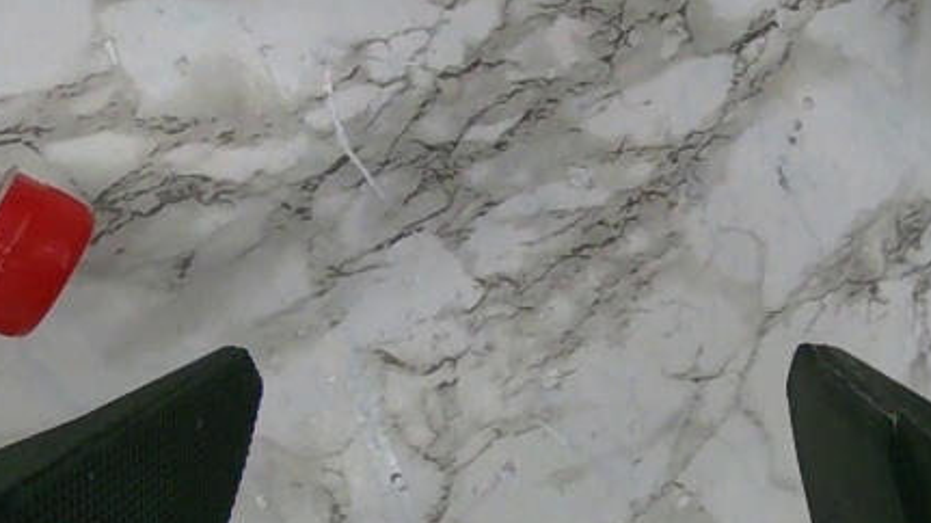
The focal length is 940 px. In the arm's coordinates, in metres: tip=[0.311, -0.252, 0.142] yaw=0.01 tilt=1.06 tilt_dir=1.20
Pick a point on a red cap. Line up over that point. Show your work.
Red cap: pixel (7, 282)
Where the gripper would land: (268, 346)
Gap right in the picture ≈ -0.066 m
Gap up in the picture ≈ 0.016 m
Picture right, in the arm's axes = (cos(yaw), sin(yaw)) = (cos(0.01), sin(0.01)) = (1.000, 0.010)
Picture up, in the arm's axes = (-sin(yaw), cos(yaw)) = (-0.010, 1.000)
Move = gap right × picture right + gap up × picture up = -0.066 × (1.000, 0.010) + 0.016 × (-0.010, 1.000) = (-0.066, 0.015) m
Target = tip + move = (0.311, -0.252) + (-0.066, 0.015) = (0.245, -0.237) m
Length of the move = √((-0.066)² + 0.015²) = 0.068 m
Lined up before the move (within 0.02 m)? 0.068 ≥ 0.02, so no
